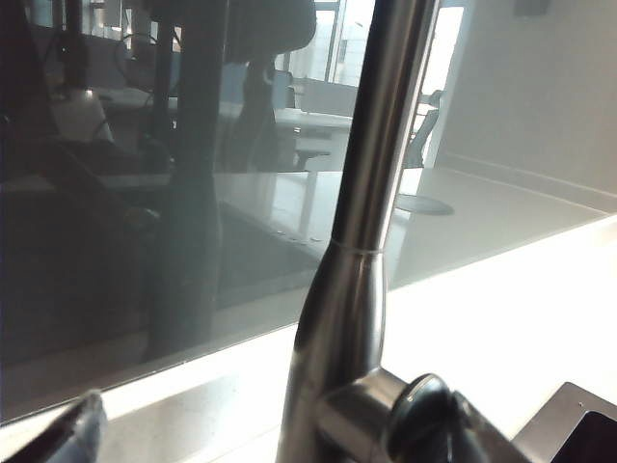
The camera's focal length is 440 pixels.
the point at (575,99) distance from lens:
53.0 centimeters
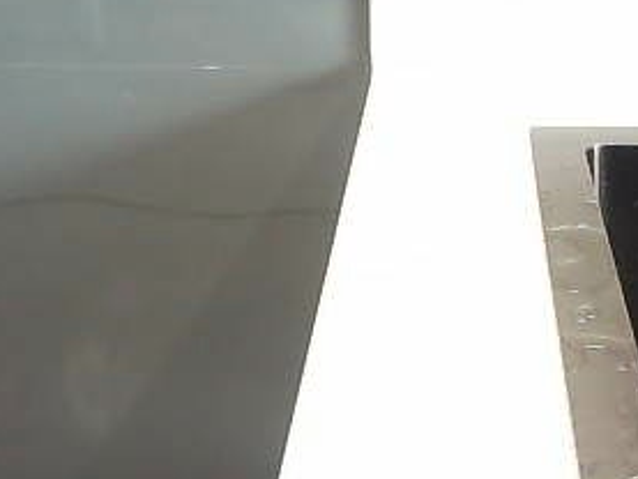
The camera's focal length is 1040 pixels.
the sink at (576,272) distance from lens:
38.9 centimeters
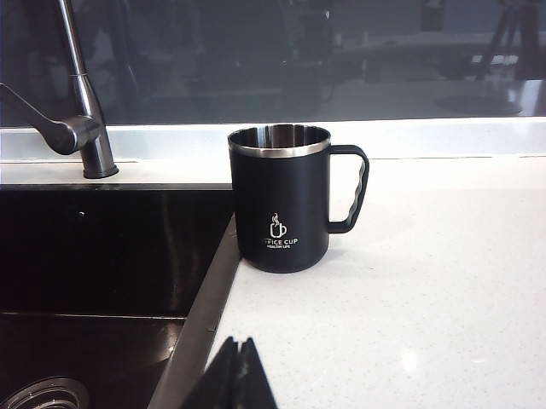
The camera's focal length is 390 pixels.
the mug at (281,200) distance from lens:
29.6 centimeters
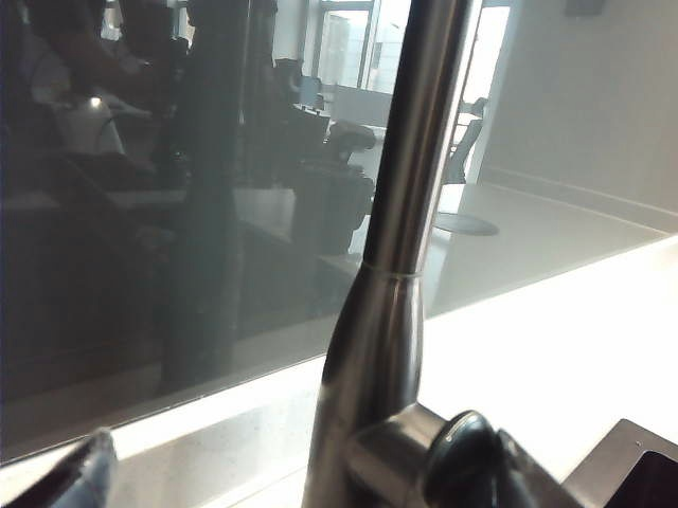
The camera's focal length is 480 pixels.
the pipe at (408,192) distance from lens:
16.6 centimeters
